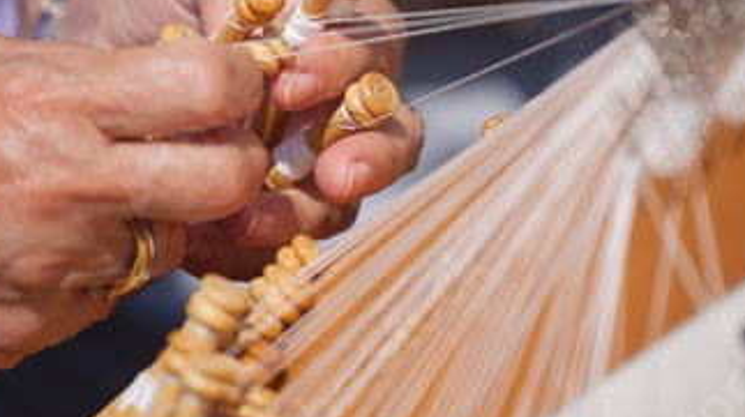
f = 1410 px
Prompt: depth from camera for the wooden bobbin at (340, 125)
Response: The camera is 12.3 inches from the wooden bobbin at (340, 125).

